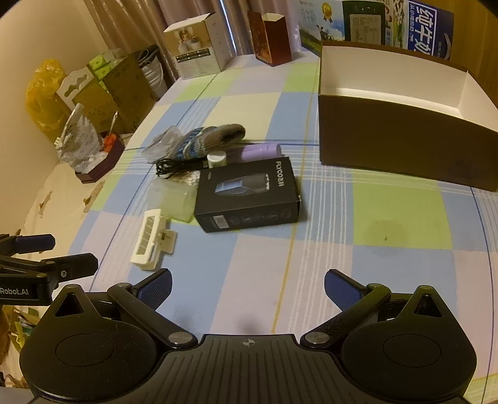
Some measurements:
Tell me the width of the black shaver box at pixel <249, 196> in the real world. (in millimeters) Reply in plain English.
The black shaver box at pixel <249, 196> is approximately 89 mm in width.

Is it the open brown box at pixel <401, 140> or the knitted glove that's closer to the camera? Reply in plain English.
Between the open brown box at pixel <401, 140> and the knitted glove, the one that comes first in depth is the open brown box.

Find the distance between the purple tube and the camera. (in millimeters) Reply in plain English.
The purple tube lies at roughly 346 mm from the camera.

What's the camera depth reading for the black shaver box at pixel <249, 196>? (in millimeters) Reply in plain English.
Along the camera's viewing axis, the black shaver box at pixel <249, 196> is 277 mm out.

What's your best estimate of how long the black shaver box at pixel <249, 196> is? (in millimeters) Reply in plain English.
The longest side of the black shaver box at pixel <249, 196> is approximately 128 mm.

